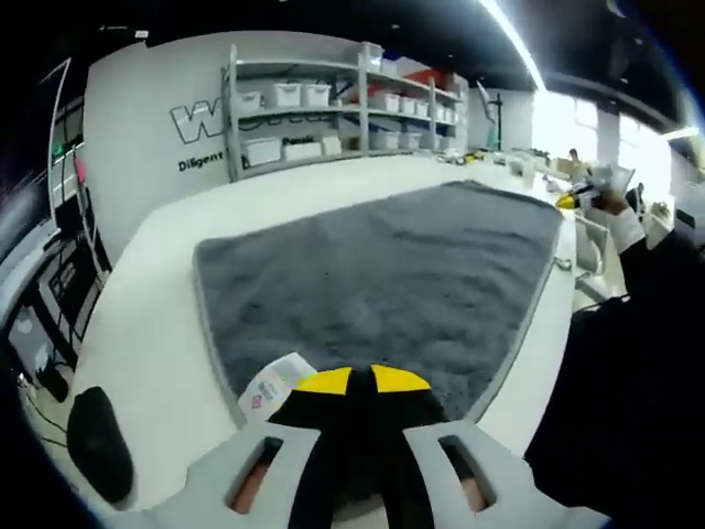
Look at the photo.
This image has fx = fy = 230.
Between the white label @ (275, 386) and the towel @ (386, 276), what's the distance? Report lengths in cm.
14.5

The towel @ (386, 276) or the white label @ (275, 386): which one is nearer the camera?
white label

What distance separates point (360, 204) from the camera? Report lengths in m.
0.435

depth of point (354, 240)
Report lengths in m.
0.293

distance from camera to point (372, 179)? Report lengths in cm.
67.0

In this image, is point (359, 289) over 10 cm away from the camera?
yes

